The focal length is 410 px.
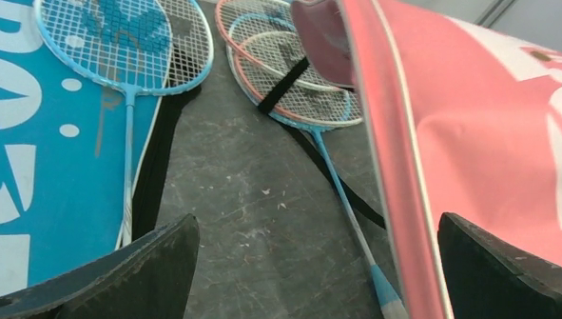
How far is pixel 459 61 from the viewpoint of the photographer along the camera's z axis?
19.7cm

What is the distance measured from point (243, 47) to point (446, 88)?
0.436m

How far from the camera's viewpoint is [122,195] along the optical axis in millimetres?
396

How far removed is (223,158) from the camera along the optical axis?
48.7 cm

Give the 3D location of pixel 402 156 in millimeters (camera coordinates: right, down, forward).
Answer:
(56, -1, 184)

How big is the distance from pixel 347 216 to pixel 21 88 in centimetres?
37.2

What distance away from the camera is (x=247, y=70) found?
0.579 metres

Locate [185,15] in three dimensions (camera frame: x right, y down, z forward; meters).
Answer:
(-0.128, -0.196, 0.584)

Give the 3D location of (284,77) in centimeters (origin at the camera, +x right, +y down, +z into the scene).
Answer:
(0.7, -11.1, 56.4)

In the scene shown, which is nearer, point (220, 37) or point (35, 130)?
point (35, 130)

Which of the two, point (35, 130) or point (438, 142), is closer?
point (438, 142)

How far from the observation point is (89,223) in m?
0.368

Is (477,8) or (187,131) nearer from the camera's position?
(187,131)

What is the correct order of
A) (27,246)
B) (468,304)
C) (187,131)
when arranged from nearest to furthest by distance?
(468,304), (27,246), (187,131)

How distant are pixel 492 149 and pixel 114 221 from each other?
318mm

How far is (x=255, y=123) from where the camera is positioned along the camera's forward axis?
1.781 ft

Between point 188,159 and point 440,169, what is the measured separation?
326mm

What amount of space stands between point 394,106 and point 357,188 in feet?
1.222

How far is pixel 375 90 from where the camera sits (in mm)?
189

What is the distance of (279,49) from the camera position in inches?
24.44

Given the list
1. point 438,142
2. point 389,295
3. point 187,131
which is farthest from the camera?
point 187,131

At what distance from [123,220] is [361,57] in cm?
28.0

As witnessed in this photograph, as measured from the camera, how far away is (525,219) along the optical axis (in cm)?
19.6
